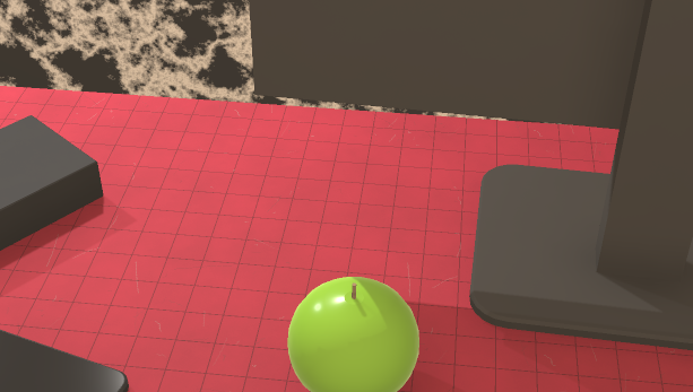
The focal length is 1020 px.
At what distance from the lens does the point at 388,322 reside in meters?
0.571

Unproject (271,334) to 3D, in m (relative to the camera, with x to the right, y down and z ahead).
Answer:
(-0.048, 0.089, 0.653)

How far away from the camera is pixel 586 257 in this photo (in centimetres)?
69.7

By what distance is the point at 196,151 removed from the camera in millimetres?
809

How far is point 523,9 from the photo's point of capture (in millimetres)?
605

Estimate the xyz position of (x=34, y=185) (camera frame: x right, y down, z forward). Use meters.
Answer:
(-0.219, -0.007, 0.720)

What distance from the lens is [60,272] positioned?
69.9 cm

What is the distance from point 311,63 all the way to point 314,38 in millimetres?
19

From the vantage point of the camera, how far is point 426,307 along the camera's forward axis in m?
0.673

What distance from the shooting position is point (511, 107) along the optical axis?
0.648 meters

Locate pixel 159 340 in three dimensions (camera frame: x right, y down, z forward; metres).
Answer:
(-0.118, 0.092, 0.649)

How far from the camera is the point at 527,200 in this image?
29.36 inches

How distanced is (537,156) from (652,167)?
0.183m

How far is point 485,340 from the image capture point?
0.650 meters
